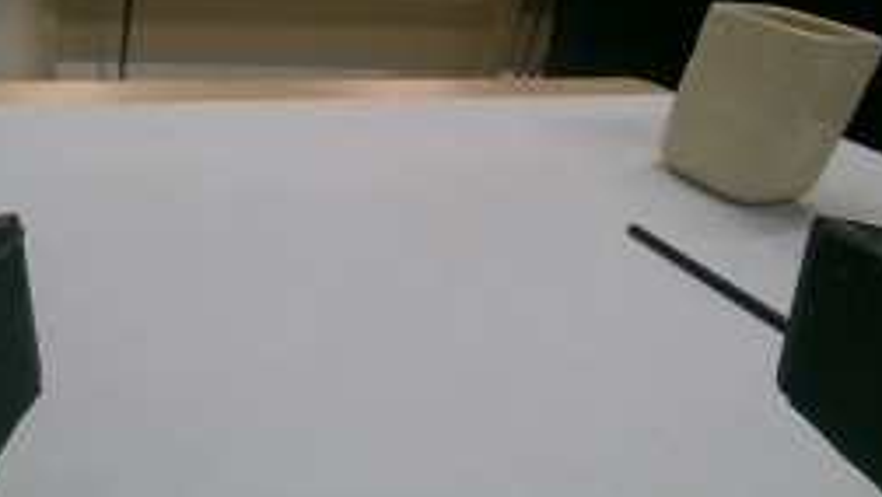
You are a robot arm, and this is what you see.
In reality, the cup at pixel 768,103 is 10 centimeters wide.
Between the brush handle at pixel 708,278 and the cup at pixel 768,103, the nearer to the camera turns out to be the brush handle.
